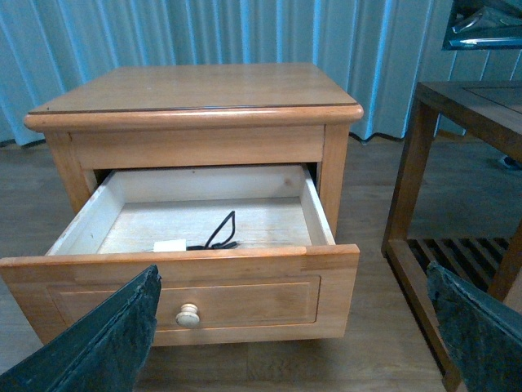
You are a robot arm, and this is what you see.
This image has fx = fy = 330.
Where does the round pale knob at (188, 318) sit, left or right, with respect to the gripper?
Left
Need the vertical delta between the gripper's pointing axis and the round pale knob at (188, 318) in tool coordinates.
21 centimetres down
Determine the axial distance between the fingertips and the round pale knob at (188, 318).
16 centimetres
